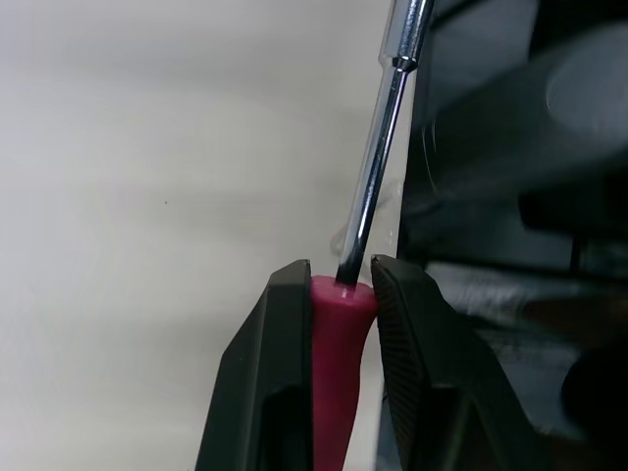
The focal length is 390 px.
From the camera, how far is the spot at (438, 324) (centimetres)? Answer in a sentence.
The spot at (438, 324) has a depth from the camera of 6.7 cm.
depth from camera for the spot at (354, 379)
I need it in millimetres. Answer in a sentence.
The spot at (354, 379) appears at a camera distance of 92 mm.
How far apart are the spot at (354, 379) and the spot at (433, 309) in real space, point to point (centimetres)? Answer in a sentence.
Going straight from the spot at (354, 379) to the spot at (433, 309) covers 3.3 cm.
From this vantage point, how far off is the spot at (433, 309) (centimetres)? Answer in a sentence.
The spot at (433, 309) is at a depth of 7.0 cm.
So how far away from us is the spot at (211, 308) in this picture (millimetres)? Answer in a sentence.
The spot at (211, 308) has a depth from the camera of 139 mm.
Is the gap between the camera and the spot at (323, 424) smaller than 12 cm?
yep
